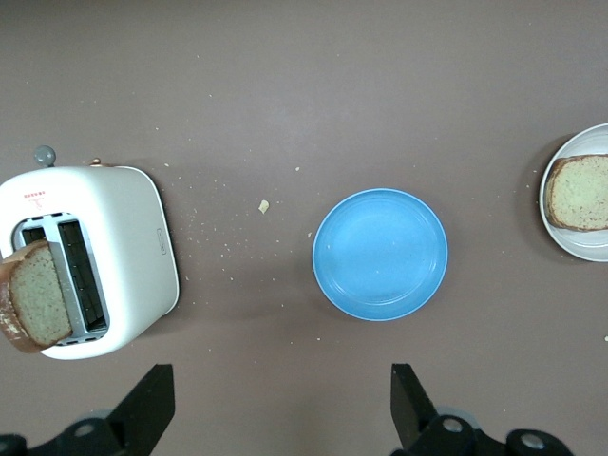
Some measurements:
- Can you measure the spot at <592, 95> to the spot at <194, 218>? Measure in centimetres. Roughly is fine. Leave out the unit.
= 60
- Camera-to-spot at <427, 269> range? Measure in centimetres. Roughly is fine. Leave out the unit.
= 55
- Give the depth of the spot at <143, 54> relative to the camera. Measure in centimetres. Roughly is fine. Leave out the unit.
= 53
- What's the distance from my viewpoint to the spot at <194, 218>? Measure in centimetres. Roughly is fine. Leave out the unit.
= 56
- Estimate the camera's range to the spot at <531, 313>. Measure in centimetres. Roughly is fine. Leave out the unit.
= 57
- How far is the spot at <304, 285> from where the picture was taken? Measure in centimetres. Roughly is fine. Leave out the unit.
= 57
